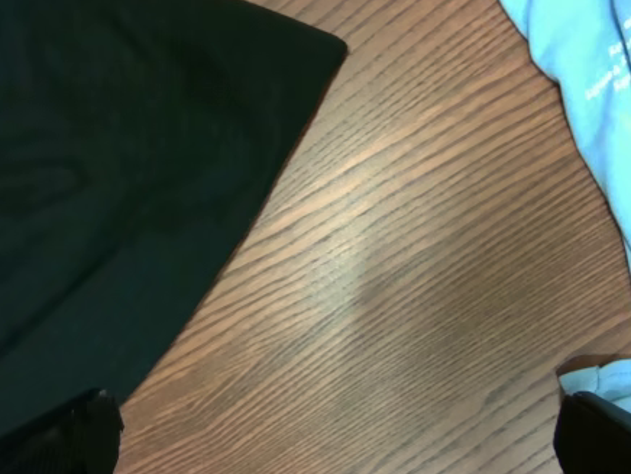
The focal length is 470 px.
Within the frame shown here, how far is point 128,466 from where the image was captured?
12.83 inches

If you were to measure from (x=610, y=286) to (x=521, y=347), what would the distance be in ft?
0.203

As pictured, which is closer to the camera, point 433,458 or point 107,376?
point 433,458

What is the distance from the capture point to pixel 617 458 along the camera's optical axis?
0.073 meters

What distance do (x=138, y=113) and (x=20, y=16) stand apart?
111 mm

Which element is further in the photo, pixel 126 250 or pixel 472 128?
pixel 126 250

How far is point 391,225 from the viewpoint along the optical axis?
289mm

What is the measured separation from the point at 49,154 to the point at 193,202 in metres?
0.108

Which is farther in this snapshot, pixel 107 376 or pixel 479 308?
pixel 107 376

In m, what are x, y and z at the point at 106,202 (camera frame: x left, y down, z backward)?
(0.140, -0.023, -0.323)

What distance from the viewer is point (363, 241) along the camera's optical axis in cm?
29.3

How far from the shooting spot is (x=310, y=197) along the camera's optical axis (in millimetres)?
299

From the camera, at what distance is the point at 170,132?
31.5cm

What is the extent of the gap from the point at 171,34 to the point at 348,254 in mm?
185

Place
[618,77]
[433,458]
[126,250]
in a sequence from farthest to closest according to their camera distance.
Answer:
[126,250] → [433,458] → [618,77]

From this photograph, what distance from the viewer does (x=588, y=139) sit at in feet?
0.858

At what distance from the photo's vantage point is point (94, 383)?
32.9 cm

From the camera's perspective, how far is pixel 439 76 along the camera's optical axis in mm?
282

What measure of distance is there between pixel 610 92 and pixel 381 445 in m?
0.249

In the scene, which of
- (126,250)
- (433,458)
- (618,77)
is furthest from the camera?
(126,250)

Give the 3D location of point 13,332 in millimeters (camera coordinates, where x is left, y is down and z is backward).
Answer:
(213, 68, -338)

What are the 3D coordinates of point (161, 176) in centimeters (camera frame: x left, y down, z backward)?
(10.2, -4.0, -31.6)

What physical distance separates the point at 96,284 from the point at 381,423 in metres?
0.212
